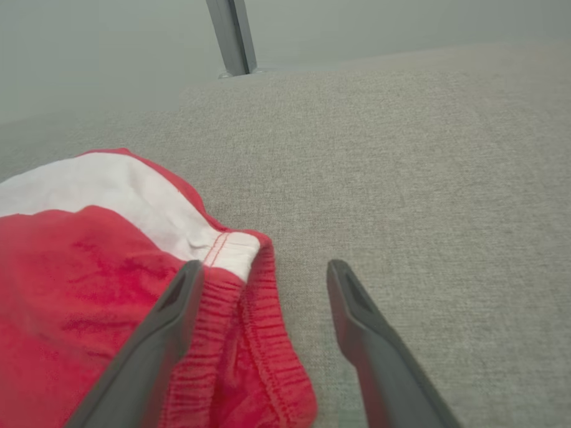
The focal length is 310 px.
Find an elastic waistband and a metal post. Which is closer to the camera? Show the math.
Elastic waistband: at (240, 340), depth: about 11.8 cm
Metal post: at (233, 31), depth: about 57.8 cm
Compare the depths: 11.8 < 57.8
Answer: elastic waistband
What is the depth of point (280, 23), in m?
0.551
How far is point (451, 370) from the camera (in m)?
0.115
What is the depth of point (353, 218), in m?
0.165
